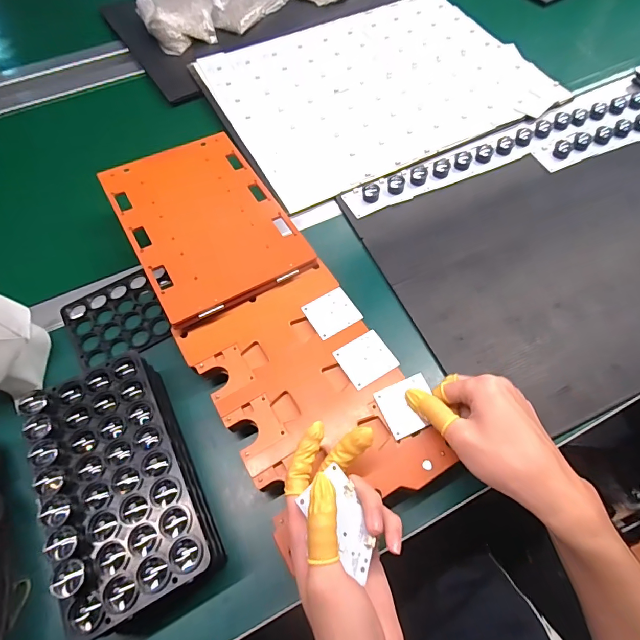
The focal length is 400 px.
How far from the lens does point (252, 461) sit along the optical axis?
13.37 inches

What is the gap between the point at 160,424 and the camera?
343 millimetres

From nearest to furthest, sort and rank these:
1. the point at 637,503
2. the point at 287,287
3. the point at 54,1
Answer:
1. the point at 287,287
2. the point at 637,503
3. the point at 54,1

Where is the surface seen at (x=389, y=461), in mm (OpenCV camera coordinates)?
(59, 119, 336)

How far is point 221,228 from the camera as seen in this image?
0.443 meters

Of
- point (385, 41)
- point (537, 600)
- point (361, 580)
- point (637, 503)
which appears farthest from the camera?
point (637, 503)

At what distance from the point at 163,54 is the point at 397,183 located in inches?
19.41

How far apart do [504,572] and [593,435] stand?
50.7 cm

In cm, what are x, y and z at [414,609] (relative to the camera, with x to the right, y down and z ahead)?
(11.4, 34.9, 48.1)

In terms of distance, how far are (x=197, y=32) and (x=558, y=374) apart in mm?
765

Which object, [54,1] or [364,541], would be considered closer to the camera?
[364,541]

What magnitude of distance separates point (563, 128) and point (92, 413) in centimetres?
66.9

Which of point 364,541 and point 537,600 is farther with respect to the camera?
point 537,600

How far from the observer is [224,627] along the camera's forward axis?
0.312 meters

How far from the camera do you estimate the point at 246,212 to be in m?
0.452

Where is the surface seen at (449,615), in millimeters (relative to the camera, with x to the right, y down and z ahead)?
(155, 353, 475)

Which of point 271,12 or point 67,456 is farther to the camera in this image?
point 271,12

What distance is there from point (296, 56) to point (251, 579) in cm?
72.7

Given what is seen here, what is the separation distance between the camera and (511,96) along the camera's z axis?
23.65 inches

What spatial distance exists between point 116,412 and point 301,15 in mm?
746

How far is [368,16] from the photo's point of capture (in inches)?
28.33

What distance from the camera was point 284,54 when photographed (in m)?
0.671

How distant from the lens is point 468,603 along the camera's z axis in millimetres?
481
